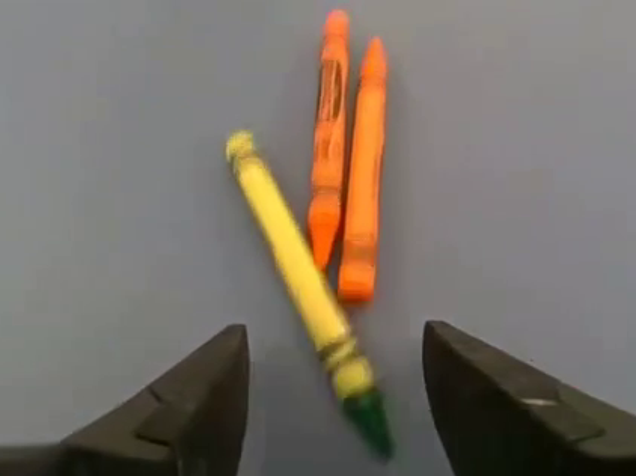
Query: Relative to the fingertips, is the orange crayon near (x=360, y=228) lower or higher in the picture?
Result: Higher
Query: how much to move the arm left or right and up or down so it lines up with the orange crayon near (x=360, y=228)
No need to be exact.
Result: Right 1 centimetre, then up 2 centimetres
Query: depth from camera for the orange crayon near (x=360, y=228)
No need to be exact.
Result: 12 centimetres
